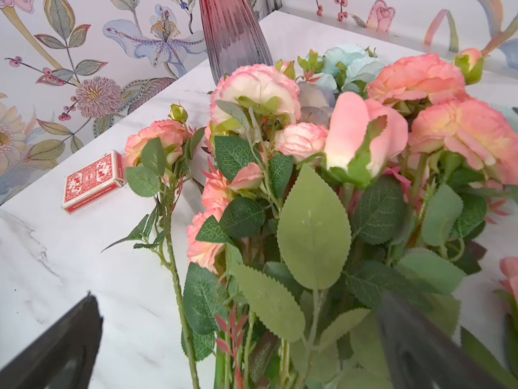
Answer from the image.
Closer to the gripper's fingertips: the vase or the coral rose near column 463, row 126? the coral rose
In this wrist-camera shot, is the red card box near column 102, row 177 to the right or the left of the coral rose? left
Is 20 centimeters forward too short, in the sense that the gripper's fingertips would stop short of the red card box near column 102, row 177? yes
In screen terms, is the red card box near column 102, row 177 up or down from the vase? down
